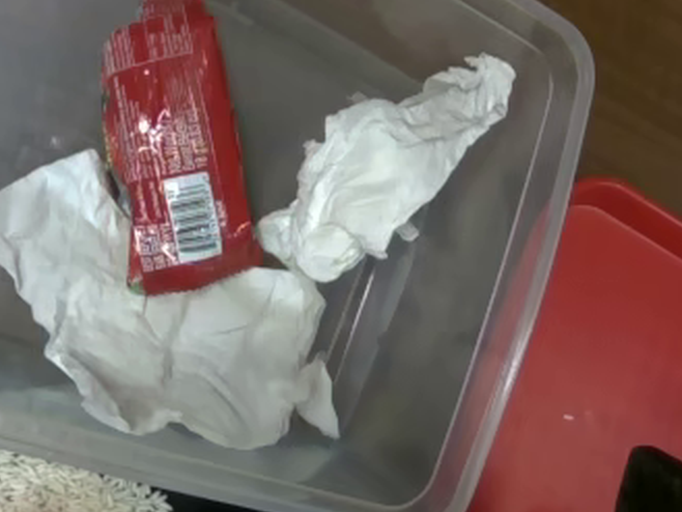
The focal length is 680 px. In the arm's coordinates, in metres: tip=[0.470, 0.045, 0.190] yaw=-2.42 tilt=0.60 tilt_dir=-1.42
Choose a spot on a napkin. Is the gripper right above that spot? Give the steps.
Napkin: pixel (193, 345)
Going straight down, the gripper lands at: (143, 348)
Error right in the image ≈ 0.021 m
Error up in the image ≈ 0.000 m
Image right, in the arm's axes = (cos(yaw), sin(yaw)) = (cos(-2.42), sin(-2.42)) = (-0.751, -0.661)
Image up, in the arm's axes = (-sin(yaw), cos(yaw)) = (0.661, -0.751)
Move = error right × image right + error up × image up = 0.021 × (-0.751, -0.661) + 0.000 × (0.661, -0.751) = (-0.016, -0.014) m
Goal = tip + move = (0.470, 0.045) + (-0.016, -0.014) = (0.454, 0.031) m
Distance to move = √((-0.016)² + (-0.014)²) = 0.021 m
Lined up (within 0.02 m)? 0.021 ≥ 0.02, so no
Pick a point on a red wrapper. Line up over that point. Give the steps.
Red wrapper: pixel (177, 137)
Going straight down, the gripper lands at: (143, 348)
Error right in the image ≈ 0.011 m
Error up in the image ≈ 0.079 m
Image right, in the arm's axes = (cos(yaw), sin(yaw)) = (cos(-2.42), sin(-2.42)) = (-0.751, -0.661)
Image up, in the arm's axes = (-sin(yaw), cos(yaw)) = (0.661, -0.751)
Move = error right × image right + error up × image up = 0.011 × (-0.751, -0.661) + 0.079 × (0.661, -0.751) = (0.044, -0.067) m
Goal = tip + move = (0.470, 0.045) + (0.044, -0.067) = (0.514, -0.022) m
Distance to move = √(0.044² + (-0.067)²) = 0.080 m
Lined up to begin with (within 0.02 m)? 0.080 ≥ 0.02, so no
